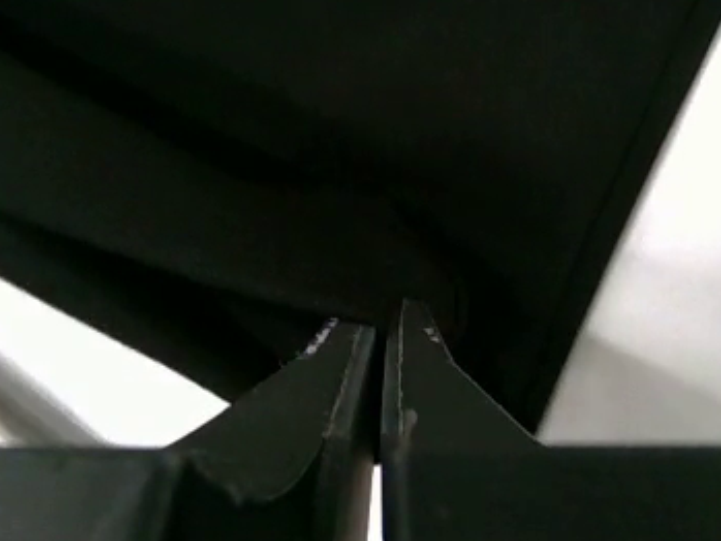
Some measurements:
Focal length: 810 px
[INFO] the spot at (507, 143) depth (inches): 7.4
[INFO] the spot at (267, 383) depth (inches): 4.1
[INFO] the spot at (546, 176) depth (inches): 7.3
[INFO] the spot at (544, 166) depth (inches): 7.3
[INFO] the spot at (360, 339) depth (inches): 4.9
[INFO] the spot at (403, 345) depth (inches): 4.7
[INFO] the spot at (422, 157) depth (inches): 7.9
